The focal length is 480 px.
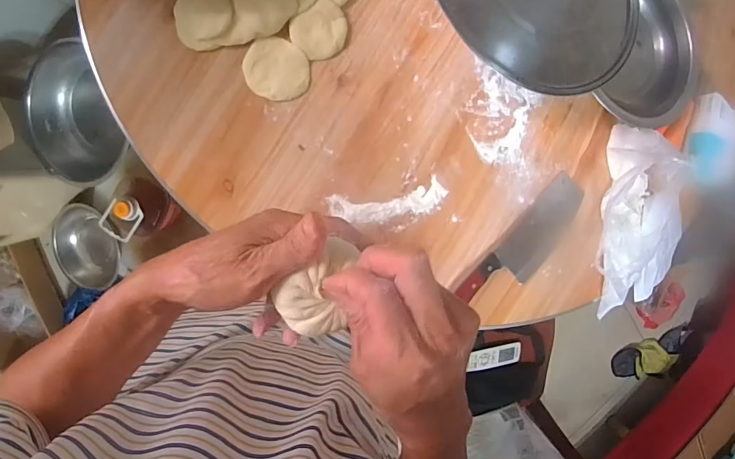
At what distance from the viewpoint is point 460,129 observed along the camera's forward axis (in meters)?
0.688

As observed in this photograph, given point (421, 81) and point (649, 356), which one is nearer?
point (421, 81)

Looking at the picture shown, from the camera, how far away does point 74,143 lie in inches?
40.51

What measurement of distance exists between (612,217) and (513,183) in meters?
0.176

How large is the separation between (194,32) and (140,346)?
486mm

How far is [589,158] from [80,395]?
2.472 feet

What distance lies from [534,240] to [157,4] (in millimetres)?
682

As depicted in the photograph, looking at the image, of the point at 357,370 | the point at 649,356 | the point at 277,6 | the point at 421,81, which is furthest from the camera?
the point at 649,356

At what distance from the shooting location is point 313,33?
0.638 metres

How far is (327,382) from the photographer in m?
0.405

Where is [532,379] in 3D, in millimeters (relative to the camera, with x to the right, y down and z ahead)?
(419, 370, 1098)

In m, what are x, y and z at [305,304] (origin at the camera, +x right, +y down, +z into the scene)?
(-0.040, 0.050, 0.312)

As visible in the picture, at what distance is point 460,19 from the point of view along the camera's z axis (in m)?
0.582

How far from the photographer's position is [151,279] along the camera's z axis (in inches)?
11.75

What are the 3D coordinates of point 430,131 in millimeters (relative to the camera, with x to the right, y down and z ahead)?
(95, -139, 684)

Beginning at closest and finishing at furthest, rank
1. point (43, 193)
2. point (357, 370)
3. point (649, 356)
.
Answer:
point (357, 370) → point (43, 193) → point (649, 356)

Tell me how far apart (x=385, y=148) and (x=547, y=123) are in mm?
265

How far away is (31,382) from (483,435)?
99.6 centimetres

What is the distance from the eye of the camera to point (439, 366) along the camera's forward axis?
10.92 inches

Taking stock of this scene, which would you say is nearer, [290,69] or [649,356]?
[290,69]

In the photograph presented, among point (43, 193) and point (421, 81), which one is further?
point (43, 193)

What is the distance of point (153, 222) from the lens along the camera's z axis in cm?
107.2

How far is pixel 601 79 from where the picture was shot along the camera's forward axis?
639 mm
